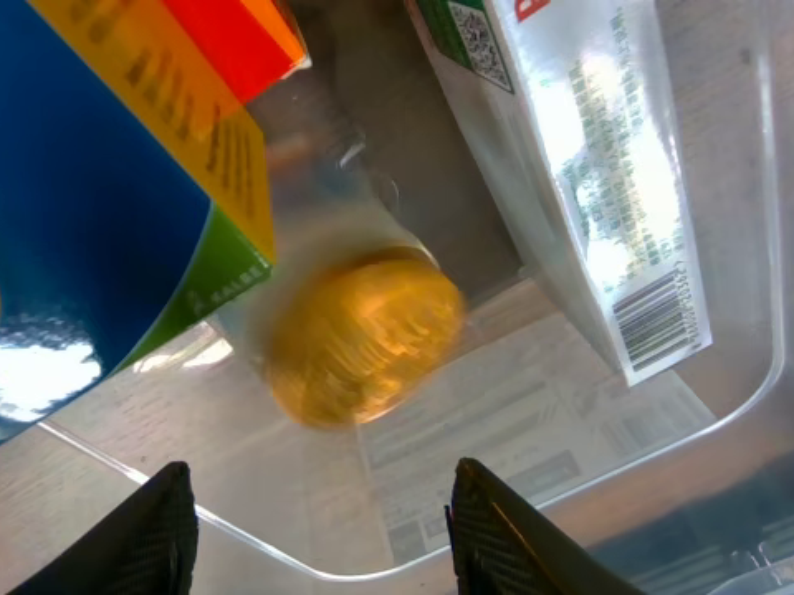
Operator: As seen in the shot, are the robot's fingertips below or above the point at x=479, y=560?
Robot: Above
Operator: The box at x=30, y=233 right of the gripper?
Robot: No
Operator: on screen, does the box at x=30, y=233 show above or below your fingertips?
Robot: Above
